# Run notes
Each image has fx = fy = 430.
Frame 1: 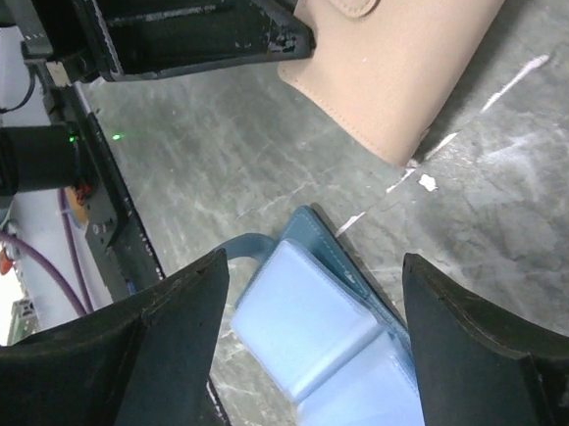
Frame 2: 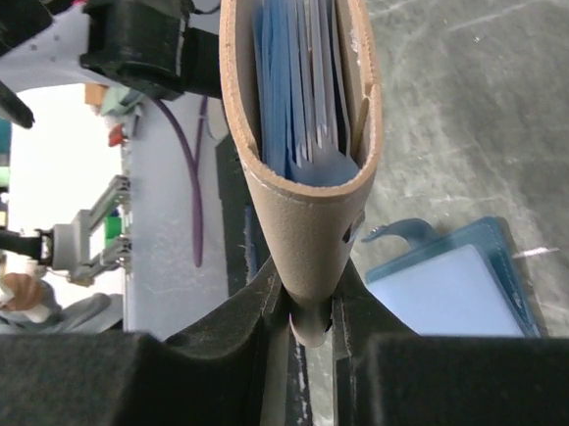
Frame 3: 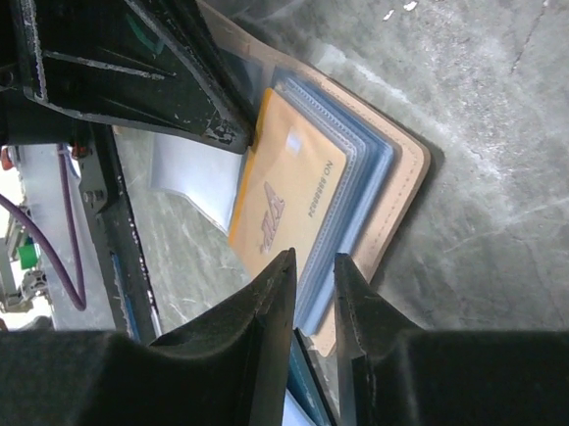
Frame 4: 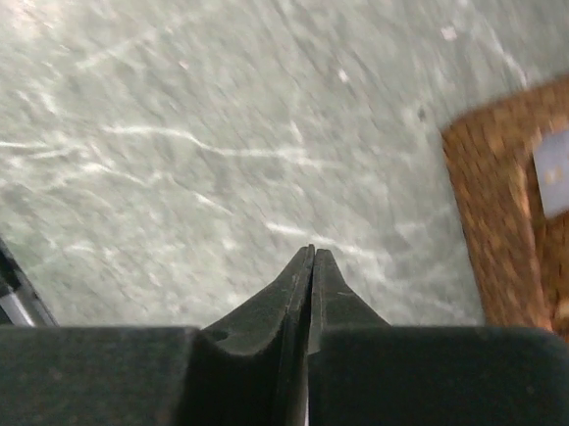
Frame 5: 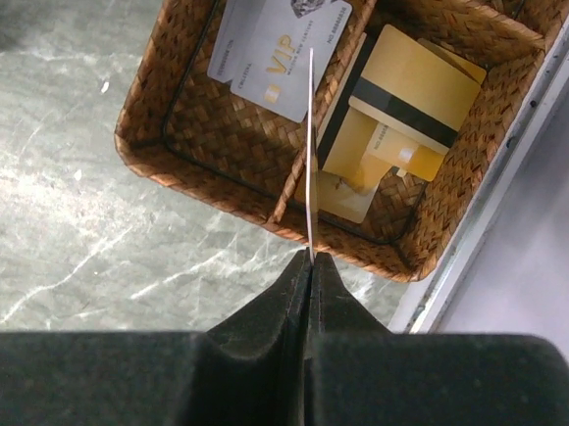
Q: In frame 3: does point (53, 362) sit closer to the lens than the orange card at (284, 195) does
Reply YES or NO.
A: YES
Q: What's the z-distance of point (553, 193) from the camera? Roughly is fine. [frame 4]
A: 0.27 metres
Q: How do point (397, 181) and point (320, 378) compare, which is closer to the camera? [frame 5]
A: point (320, 378)
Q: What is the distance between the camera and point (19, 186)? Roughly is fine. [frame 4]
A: 0.25 metres
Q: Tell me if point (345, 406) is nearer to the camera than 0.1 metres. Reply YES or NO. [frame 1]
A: NO
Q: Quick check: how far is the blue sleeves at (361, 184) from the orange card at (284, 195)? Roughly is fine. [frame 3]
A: 0.04 metres
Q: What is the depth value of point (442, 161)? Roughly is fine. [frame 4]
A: 0.26 metres
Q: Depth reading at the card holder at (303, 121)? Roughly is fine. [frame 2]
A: 0.08 metres
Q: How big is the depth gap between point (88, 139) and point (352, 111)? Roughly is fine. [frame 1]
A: 0.26 metres
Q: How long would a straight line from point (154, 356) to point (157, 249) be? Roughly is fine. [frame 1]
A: 0.30 metres
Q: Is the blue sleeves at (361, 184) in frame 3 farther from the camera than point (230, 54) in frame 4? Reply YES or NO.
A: NO
